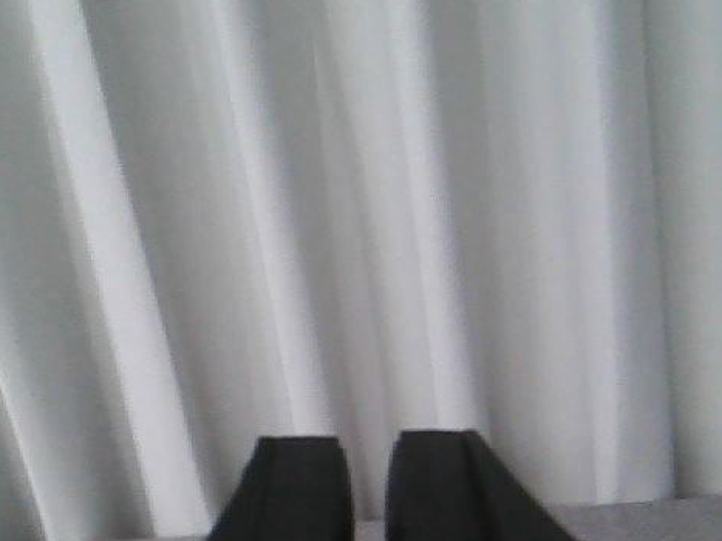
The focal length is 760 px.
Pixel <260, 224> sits 0.631 m from the camera.
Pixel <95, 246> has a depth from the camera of 0.653 m.
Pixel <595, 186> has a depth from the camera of 0.608 m.
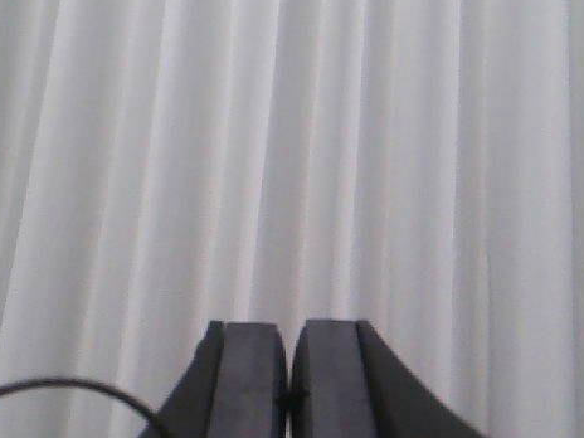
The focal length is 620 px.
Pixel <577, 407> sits 0.800 m from the camera.
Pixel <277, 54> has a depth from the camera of 0.874 m.
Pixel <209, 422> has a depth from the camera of 0.085 m.
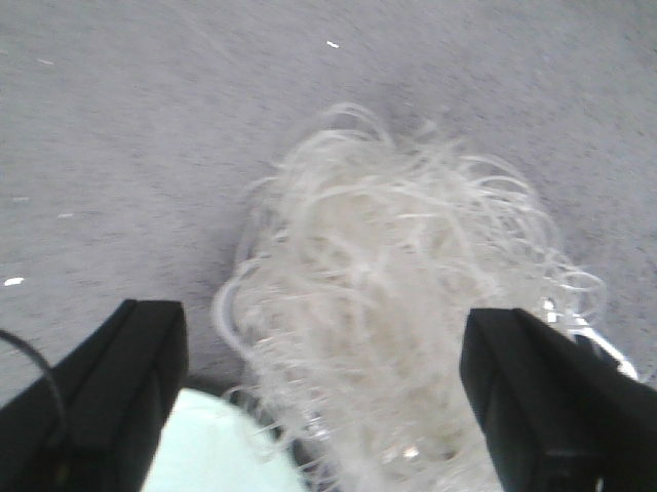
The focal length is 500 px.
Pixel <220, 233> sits 0.329 m from the camera.
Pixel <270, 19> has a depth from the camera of 0.381 m.
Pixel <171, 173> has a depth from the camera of 0.343 m.
